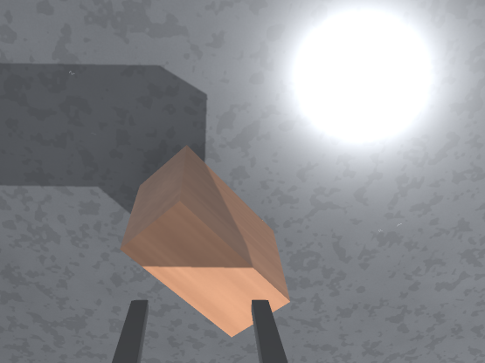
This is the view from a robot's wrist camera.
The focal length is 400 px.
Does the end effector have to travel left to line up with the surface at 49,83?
yep
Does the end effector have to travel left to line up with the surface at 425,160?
nope
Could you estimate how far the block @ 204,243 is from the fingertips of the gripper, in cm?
roughly 2.8 cm
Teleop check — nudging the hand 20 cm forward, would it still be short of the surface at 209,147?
nope
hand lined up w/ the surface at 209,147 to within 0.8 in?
nope
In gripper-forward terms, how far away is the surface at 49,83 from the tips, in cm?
roughly 8.4 cm
